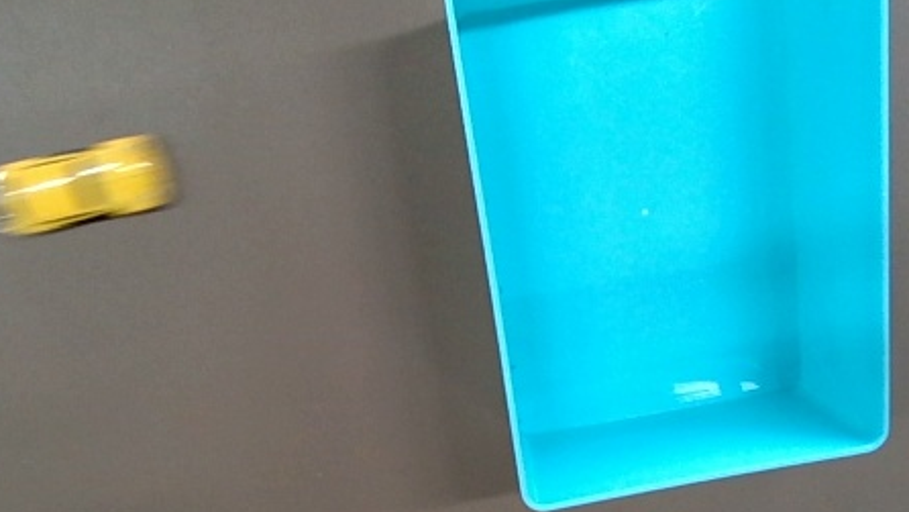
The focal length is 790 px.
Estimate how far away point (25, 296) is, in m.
0.541
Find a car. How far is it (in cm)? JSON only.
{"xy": [76, 188], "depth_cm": 51.7}
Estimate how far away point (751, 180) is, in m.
0.550
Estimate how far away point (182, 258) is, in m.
0.541
